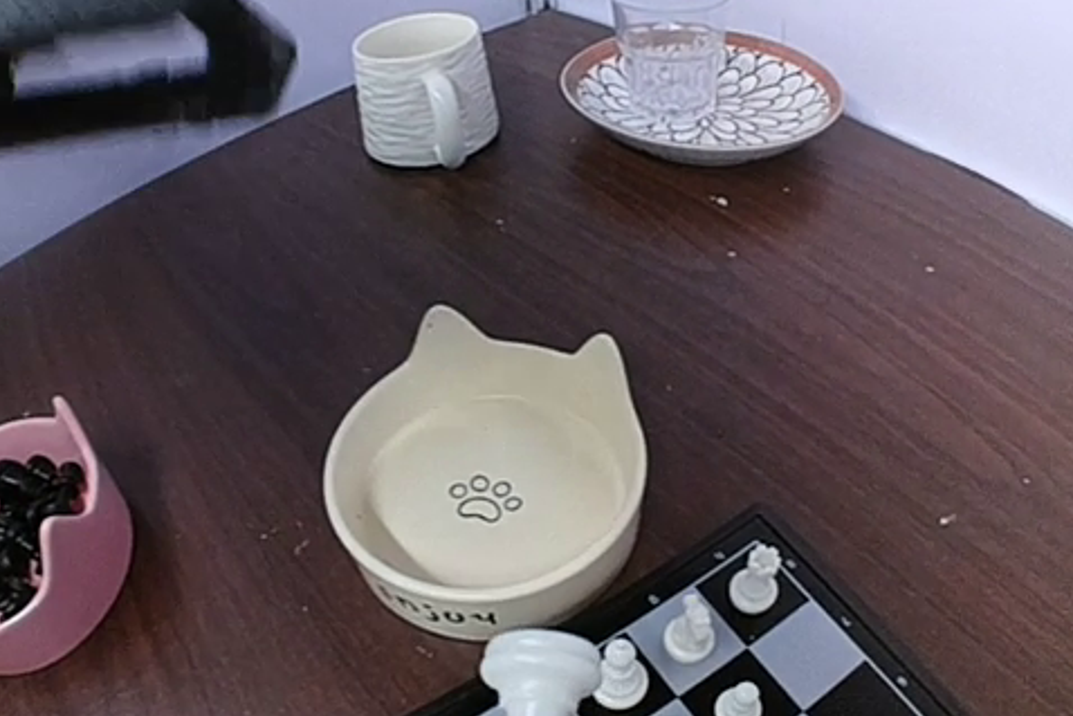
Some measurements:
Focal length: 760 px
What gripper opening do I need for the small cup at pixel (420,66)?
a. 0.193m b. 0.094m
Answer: b.
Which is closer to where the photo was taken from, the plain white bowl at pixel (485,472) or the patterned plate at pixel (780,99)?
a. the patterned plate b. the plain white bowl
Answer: b.
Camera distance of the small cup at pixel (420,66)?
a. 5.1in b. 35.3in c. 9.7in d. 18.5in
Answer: d.
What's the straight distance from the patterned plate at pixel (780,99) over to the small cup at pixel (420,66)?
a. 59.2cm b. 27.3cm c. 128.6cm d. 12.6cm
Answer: b.
